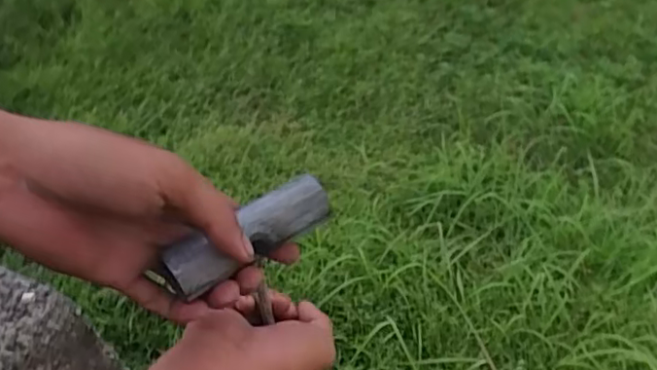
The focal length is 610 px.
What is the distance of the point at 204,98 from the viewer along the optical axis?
7.989ft

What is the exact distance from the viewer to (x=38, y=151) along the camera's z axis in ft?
0.876

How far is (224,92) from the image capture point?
2504 millimetres

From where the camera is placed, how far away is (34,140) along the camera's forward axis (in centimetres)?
26.6

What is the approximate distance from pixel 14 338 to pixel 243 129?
204.5cm

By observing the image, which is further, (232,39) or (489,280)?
(489,280)

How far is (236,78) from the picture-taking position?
2512mm

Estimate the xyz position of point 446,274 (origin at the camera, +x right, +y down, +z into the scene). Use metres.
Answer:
(0.538, 0.405, 2.792)

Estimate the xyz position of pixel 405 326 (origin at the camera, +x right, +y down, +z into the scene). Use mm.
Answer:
(315, 577, 2500)

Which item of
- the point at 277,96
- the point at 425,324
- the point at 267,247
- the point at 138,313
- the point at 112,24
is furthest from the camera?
the point at 277,96

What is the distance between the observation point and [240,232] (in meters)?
0.314

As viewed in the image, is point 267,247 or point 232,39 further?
point 232,39

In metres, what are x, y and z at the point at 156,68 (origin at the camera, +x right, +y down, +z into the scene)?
(-0.639, -0.432, 2.280)

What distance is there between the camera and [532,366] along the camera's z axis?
8.426 feet

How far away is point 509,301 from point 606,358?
0.437 metres

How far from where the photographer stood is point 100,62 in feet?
6.918

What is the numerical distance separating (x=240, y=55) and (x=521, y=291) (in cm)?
156.7

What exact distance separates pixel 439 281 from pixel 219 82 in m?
1.269

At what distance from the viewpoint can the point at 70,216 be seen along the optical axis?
0.939 ft

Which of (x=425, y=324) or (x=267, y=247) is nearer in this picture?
(x=267, y=247)

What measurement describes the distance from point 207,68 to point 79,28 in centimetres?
46.4

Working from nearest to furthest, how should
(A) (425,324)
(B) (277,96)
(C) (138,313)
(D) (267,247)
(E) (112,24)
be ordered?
(D) (267,247) → (E) (112,24) → (C) (138,313) → (A) (425,324) → (B) (277,96)

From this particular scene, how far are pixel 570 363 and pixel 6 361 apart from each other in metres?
2.371
